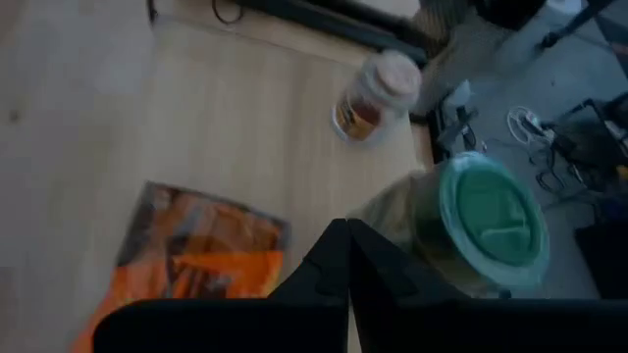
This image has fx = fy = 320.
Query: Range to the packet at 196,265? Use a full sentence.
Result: Looking through the camera, the packet at 196,265 is about 5.9 inches away.
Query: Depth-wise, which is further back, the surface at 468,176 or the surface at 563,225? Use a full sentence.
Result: Of the surface at 468,176 and the surface at 563,225, the one sitting further away is the surface at 563,225.
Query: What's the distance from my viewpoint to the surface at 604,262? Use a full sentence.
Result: In this image, the depth of the surface at 604,262 is roughly 61.6 inches.
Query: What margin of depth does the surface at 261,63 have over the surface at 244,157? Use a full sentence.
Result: In this image, the surface at 261,63 is behind the surface at 244,157 by roughly 1.4 inches.
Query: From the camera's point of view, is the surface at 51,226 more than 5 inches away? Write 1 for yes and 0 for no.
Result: 1
